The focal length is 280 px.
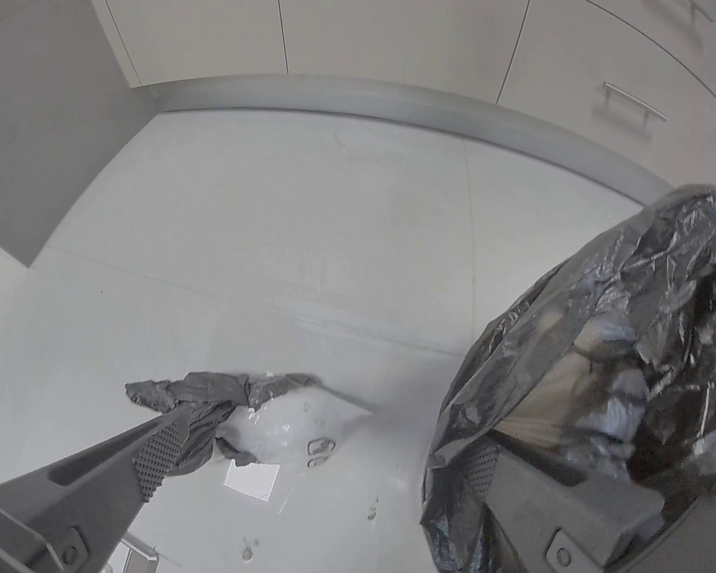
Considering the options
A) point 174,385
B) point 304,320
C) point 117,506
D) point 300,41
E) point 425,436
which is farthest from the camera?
point 300,41

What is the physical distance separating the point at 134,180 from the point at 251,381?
1.568 feet

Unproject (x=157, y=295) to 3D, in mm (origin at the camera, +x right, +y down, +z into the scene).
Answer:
(-273, 13, 319)

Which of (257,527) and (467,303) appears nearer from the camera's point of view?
(257,527)

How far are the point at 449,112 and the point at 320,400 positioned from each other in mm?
566

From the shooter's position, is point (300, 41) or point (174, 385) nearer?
point (174, 385)

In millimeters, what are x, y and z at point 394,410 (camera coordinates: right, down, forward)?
(42, 132, 286)

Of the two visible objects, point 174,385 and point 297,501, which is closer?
point 174,385

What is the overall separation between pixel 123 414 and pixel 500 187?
0.672 metres

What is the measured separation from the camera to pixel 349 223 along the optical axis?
399 millimetres

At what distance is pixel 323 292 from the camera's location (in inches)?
13.52

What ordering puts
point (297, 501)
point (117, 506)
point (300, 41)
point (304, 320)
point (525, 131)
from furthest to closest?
1. point (525, 131)
2. point (300, 41)
3. point (304, 320)
4. point (297, 501)
5. point (117, 506)

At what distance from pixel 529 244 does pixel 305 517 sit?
0.474 metres

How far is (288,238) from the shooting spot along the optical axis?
0.378m

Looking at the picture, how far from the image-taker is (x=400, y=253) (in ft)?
1.248

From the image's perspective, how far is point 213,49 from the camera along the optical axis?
14.73 inches

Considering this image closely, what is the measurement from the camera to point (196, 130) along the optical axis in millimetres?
503

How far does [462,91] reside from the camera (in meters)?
0.409

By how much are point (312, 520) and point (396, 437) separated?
121 millimetres

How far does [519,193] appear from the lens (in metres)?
0.470

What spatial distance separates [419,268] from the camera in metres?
0.373

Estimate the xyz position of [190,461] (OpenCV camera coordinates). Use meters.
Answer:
(-0.127, 0.141, 0.171)

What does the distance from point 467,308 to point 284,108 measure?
1.825 ft
